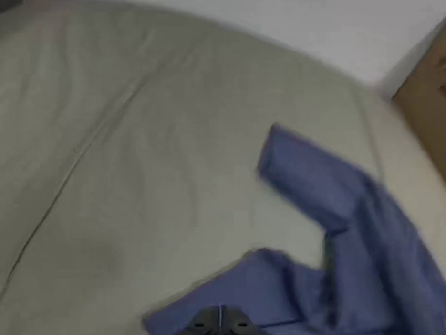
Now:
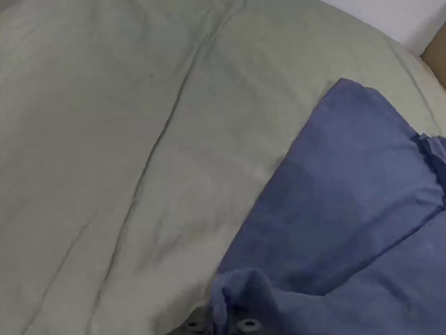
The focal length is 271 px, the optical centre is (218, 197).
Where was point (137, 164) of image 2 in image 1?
[17, 250]
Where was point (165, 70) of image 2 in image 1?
[65, 151]
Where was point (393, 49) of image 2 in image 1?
[355, 93]
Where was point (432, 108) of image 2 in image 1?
[383, 161]
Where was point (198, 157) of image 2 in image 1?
[66, 246]
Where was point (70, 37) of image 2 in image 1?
out of view
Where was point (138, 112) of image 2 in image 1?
[29, 198]
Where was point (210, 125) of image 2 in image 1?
[85, 213]
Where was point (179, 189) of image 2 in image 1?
[43, 276]
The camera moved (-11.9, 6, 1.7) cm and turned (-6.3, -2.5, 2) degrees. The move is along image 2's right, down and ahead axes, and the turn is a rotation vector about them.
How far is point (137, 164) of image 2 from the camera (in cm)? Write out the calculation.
In image 1: (17, 250)
Lens distortion: too large to triangulate
Depth by eye ≈ 20.8 cm
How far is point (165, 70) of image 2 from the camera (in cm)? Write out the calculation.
In image 1: (65, 151)
Lens distortion: too large to triangulate
Depth by eye ≈ 28.0 cm
